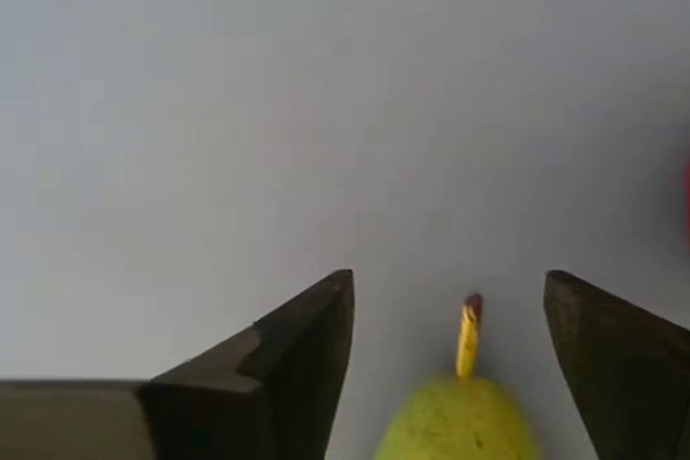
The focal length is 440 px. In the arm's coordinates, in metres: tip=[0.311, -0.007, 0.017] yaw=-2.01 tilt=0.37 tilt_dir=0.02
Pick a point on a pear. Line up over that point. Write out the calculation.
Pear: at (457, 419)
Going straight down, the gripper lands at: (458, 283)
Gap right in the image ≈ 0.001 m
Gap up in the image ≈ -0.030 m
Image right, in the arm's axes = (cos(yaw), sin(yaw)) = (cos(-2.01), sin(-2.01)) = (-0.425, -0.905)
Image up, in the arm's axes = (-sin(yaw), cos(yaw)) = (0.905, -0.425)
Move = gap right * image right + gap up * image up = 0.001 * (-0.425, -0.905) + (-0.030) * (0.905, -0.425) = (-0.028, 0.012) m
New position = tip + move = (0.311, -0.007) + (-0.028, 0.012) = (0.283, 0.005) m
Length of the move = sqrt((-0.028)^2 + 0.012^2) = 0.030 m
Lined up before moving (within 0.02 m)? 0.030 >= 0.02, so no
